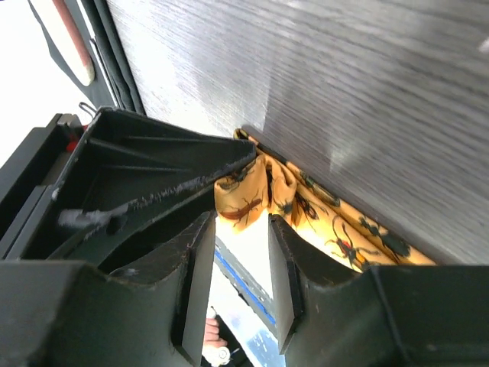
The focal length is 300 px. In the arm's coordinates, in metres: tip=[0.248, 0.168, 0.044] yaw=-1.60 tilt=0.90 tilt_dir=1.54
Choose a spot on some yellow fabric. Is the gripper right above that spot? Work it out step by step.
Yellow fabric: at (272, 185)
Going straight down, the gripper lands at: (271, 198)
Gap right in the picture ≈ -0.003 m
Gap up in the picture ≈ 0.006 m
Picture right, in the arm's axes = (cos(yaw), sin(yaw)) = (cos(-1.60), sin(-1.60)) = (-0.029, -1.000)
Picture up, in the arm's axes = (-sin(yaw), cos(yaw)) = (1.000, -0.029)
Move = gap right × picture right + gap up × picture up = -0.003 × (-0.029, -1.000) + 0.006 × (1.000, -0.029) = (0.006, 0.003) m
Goal = tip + move = (0.248, 0.168) + (0.006, 0.003) = (0.254, 0.171) m
Length of the move = √(0.006² + 0.003²) = 0.007 m
Lined up (within 0.02 m)? 0.007 < 0.02, so yes
